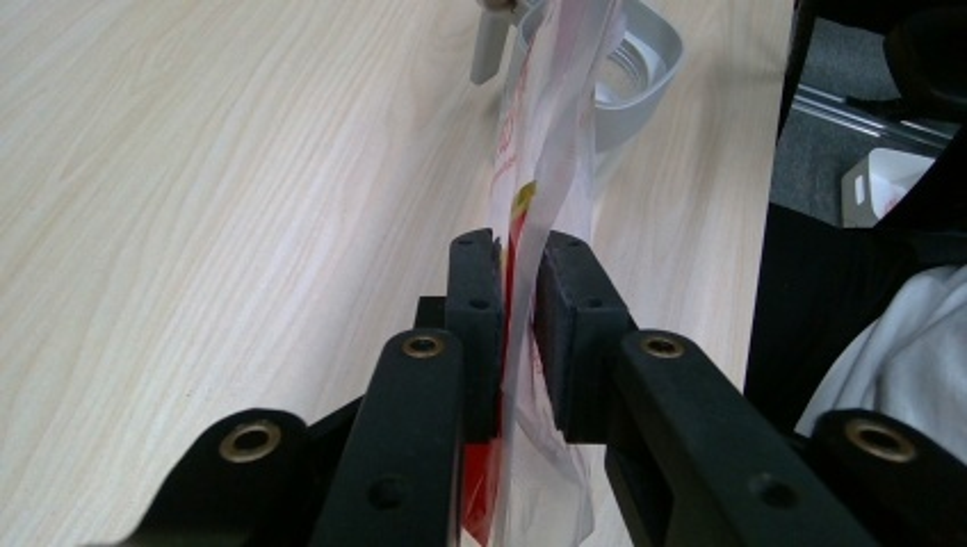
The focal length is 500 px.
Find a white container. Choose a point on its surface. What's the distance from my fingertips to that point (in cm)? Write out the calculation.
Where the fingertips would meet: pixel (528, 302), depth ≈ 11.2 cm
White container: pixel (883, 176), depth ≈ 105.0 cm
Ahead = object depth - fingertip depth = 105.0 - 11.2 = 93.8 cm
Right of the fingertips ≈ 85.3 cm
Down from the fingertips ≈ -21.3 cm
Distance = √(ahead² + right² + down²) = √(93.8² + 85.3² + (-21.3)²) = 128.6 cm
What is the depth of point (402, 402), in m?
0.064
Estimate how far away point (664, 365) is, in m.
0.071
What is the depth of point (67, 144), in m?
0.310
